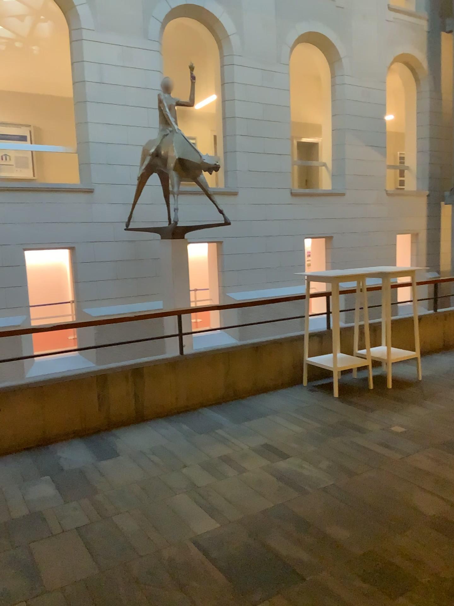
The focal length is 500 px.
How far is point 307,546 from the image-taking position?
8.23 ft

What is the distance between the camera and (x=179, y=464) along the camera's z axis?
3486 mm

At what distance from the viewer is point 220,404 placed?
4820 mm

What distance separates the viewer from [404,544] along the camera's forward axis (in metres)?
2.50

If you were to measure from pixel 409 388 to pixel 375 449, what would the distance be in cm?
161

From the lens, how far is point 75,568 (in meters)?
2.41

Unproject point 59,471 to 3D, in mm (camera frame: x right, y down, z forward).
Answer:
(-1144, 1196, 3443)

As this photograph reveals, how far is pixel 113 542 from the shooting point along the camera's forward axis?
2.62m

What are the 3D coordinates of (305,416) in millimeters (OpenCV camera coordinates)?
(684, 1041, 4352)

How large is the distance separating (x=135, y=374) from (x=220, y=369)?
2.86 feet

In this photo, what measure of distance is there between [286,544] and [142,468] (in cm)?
126

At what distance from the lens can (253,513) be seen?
283 cm

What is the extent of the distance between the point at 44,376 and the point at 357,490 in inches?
101

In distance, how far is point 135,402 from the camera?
441cm

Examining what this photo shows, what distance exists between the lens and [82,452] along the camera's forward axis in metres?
3.75

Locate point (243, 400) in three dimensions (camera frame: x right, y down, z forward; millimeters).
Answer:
(173, 1024, 4965)

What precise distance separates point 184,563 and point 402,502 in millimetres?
1303
